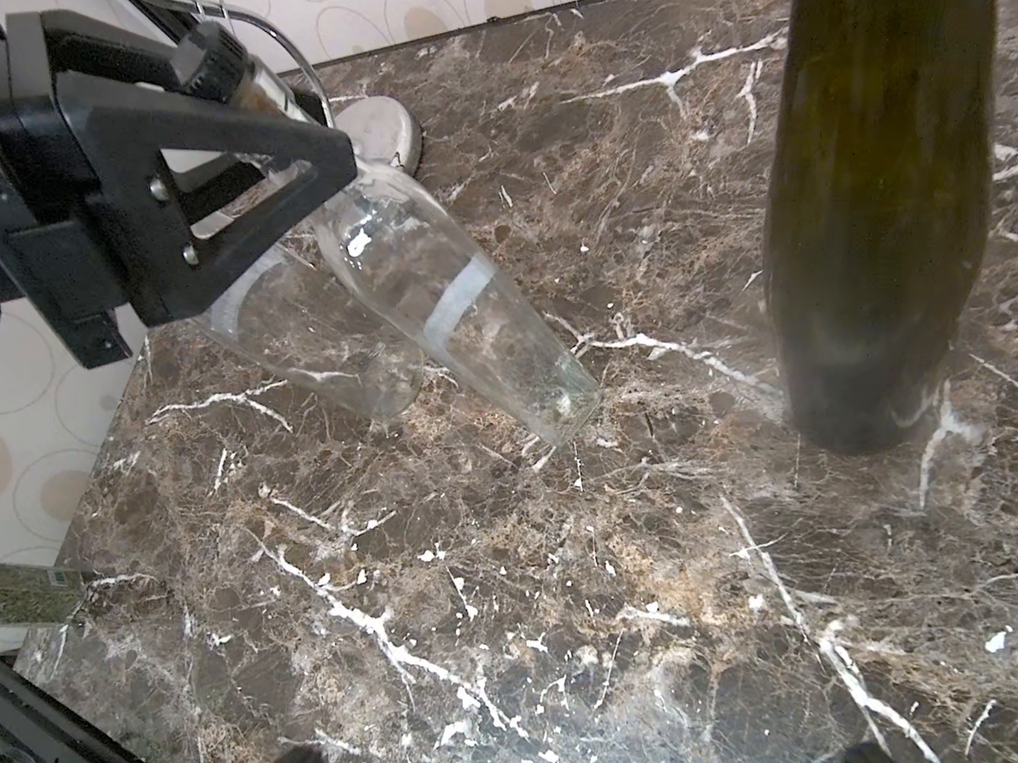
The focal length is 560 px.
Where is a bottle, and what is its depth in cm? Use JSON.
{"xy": [386, 242], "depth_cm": 23.5}
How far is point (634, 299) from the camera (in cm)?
41.0
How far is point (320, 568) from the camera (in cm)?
46.1
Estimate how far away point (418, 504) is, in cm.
43.9
